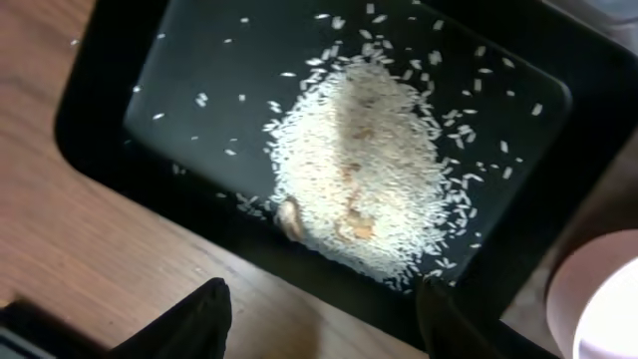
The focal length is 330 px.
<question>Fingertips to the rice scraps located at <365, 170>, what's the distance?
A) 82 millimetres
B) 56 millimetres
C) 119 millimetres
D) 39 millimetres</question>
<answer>C) 119 millimetres</answer>
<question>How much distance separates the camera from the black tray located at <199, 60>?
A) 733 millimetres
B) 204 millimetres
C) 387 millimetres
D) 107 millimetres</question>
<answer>B) 204 millimetres</answer>
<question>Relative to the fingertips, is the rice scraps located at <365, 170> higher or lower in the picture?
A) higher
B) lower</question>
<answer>A) higher</answer>
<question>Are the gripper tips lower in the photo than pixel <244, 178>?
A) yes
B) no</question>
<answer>A) yes</answer>
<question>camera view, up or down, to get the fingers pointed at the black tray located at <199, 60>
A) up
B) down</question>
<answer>A) up</answer>
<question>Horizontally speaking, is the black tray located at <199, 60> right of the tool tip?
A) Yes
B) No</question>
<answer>B) No</answer>
